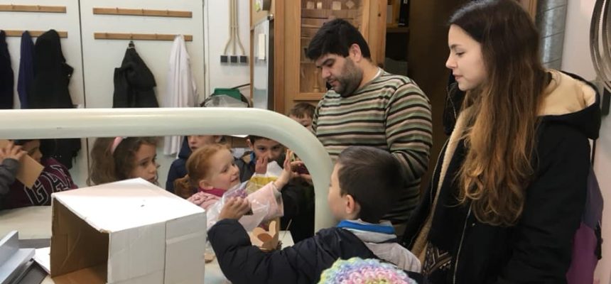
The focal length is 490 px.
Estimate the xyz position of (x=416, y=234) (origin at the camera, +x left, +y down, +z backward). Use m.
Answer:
(-0.31, 0.26, -1.38)

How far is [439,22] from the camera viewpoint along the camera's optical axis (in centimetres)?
374

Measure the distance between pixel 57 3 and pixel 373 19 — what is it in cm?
280

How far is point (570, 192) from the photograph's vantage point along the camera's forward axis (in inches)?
40.2

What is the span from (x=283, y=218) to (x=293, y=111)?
101 cm

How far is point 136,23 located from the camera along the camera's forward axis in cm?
418

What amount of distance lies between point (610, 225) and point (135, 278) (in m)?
1.85

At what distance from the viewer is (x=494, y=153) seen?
3.58 feet

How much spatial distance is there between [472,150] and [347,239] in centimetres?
37

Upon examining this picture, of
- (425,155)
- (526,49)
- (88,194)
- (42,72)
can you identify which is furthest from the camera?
(42,72)

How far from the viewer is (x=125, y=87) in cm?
407

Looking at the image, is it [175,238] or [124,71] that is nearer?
[175,238]

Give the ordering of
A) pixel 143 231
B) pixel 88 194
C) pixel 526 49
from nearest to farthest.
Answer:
pixel 143 231, pixel 88 194, pixel 526 49

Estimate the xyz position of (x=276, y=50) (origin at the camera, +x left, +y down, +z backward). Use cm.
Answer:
(16, -50, -270)

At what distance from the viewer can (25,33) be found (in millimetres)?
3941

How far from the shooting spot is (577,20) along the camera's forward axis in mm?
2035

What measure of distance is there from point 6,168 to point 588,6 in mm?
2309

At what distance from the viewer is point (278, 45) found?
2.70 m

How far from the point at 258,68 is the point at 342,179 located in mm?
2526

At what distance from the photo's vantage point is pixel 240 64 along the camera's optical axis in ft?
14.1

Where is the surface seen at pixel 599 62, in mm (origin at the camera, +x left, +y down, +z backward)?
(-994, -270, -1658)

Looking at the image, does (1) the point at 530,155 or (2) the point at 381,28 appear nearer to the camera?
(1) the point at 530,155

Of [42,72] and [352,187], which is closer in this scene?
[352,187]
